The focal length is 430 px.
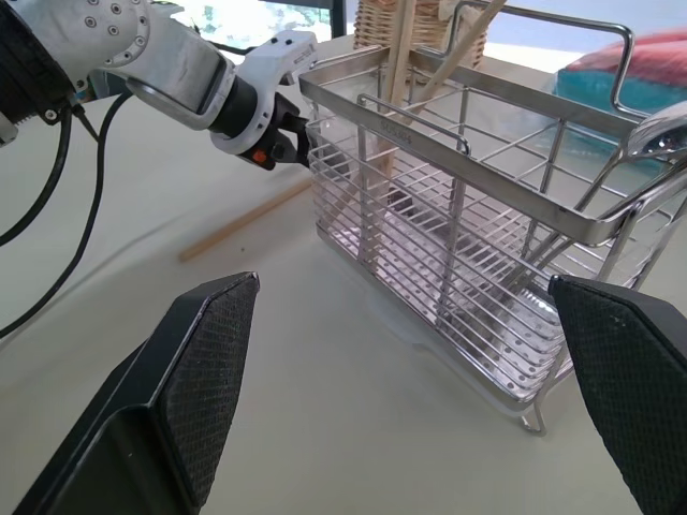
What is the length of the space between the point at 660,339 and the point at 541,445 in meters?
0.185

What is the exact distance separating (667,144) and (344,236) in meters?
0.197

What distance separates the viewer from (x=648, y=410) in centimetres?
6.7

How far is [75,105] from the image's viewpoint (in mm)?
247

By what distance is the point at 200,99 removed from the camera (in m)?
0.288

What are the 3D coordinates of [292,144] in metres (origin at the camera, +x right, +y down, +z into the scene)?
(-0.041, -0.099, 0.366)

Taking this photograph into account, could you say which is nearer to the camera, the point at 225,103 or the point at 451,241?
the point at 451,241

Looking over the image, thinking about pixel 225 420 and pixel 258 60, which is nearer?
pixel 225 420

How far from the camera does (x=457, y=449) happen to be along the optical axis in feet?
0.725

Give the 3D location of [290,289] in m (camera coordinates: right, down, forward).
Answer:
(-0.036, 0.022, 0.314)

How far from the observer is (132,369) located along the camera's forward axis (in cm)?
6.2

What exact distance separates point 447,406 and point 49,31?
29.3 centimetres

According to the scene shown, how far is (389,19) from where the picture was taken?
1.890ft

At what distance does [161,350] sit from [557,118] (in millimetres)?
233

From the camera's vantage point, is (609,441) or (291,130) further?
(291,130)

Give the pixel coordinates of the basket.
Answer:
(461,247)

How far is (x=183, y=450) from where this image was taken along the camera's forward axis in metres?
0.062

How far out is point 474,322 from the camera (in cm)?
24.5
